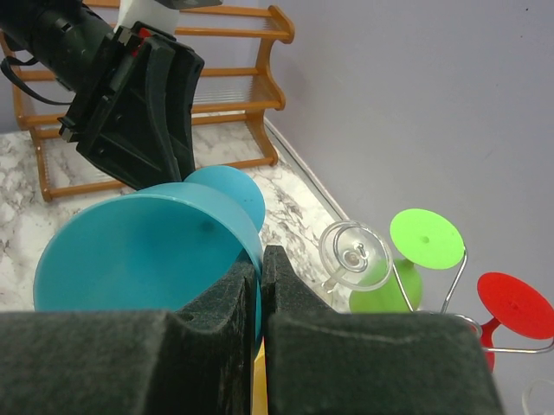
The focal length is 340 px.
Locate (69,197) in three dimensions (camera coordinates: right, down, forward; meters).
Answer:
(-0.403, -0.022, 0.652)

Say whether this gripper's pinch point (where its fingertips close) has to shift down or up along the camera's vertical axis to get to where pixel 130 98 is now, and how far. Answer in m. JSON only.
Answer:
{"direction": "up", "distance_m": 0.094}

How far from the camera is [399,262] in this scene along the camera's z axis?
389 millimetres

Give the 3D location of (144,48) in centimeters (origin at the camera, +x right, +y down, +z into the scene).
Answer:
(-8.5, -10.2, 21.5)

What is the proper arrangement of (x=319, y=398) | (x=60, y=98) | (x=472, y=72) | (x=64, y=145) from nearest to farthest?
(x=319, y=398) → (x=472, y=72) → (x=60, y=98) → (x=64, y=145)

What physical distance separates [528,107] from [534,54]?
6.7 cm

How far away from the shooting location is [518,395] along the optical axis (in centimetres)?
58.8

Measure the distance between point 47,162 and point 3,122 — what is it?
156mm

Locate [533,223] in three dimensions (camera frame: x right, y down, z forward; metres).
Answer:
(0.374, 0.021, 0.493)

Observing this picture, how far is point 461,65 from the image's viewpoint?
0.512m

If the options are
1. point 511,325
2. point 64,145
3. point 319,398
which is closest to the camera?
point 319,398

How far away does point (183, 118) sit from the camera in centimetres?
27.0

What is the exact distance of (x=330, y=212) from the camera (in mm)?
810

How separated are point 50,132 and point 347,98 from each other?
62.9 centimetres

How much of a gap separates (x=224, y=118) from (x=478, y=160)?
0.606m

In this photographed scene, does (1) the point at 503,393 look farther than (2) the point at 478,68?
Yes

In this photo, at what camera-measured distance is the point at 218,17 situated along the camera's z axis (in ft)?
2.171

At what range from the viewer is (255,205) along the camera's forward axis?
27.9cm

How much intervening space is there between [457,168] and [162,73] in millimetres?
503

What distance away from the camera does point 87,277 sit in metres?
0.148

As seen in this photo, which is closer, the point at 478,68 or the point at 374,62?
the point at 478,68

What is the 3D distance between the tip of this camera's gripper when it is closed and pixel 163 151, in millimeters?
137

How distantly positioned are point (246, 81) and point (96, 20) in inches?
24.18

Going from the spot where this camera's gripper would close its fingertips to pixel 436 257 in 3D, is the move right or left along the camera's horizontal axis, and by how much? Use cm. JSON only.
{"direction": "right", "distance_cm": 16.0}

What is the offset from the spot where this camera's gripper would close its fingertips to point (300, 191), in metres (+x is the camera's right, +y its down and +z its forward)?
(0.060, -0.061, 0.675)

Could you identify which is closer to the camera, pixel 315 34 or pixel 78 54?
pixel 78 54

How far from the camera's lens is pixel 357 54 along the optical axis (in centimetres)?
66.1
